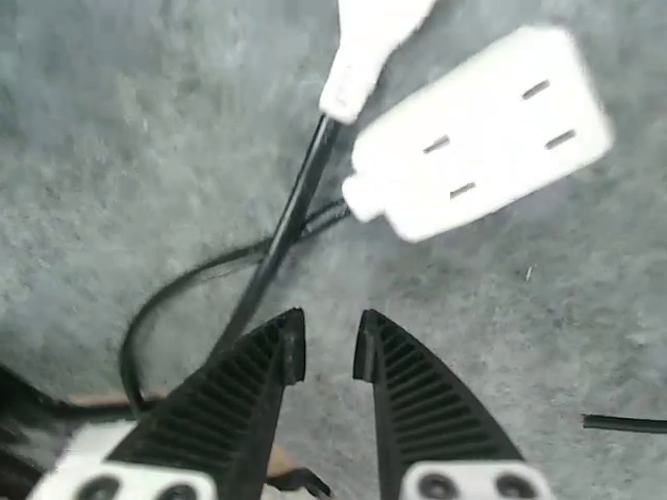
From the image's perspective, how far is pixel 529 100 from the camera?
94mm

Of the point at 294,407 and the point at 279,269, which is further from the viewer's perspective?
the point at 294,407

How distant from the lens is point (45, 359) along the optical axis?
0.537 feet

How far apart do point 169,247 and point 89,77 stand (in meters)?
0.049

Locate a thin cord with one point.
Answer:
(297, 208)

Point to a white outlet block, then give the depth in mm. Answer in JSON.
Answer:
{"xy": [479, 129], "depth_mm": 97}

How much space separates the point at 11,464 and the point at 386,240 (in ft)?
0.615

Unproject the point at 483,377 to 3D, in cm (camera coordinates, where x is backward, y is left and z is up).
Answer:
(-15.9, -4.7, -4.3)

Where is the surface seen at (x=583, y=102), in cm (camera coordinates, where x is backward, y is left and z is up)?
(-9.4, -4.8, 3.0)

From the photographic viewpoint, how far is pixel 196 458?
0.079m

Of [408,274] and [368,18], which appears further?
[408,274]

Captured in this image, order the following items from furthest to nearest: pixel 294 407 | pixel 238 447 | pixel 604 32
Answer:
1. pixel 294 407
2. pixel 604 32
3. pixel 238 447

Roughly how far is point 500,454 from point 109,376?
0.140 m

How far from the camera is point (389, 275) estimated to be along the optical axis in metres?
0.140

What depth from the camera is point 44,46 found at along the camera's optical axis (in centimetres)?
11.2

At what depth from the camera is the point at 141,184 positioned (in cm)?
12.9

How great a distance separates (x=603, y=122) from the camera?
97 mm

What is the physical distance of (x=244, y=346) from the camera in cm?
10.9
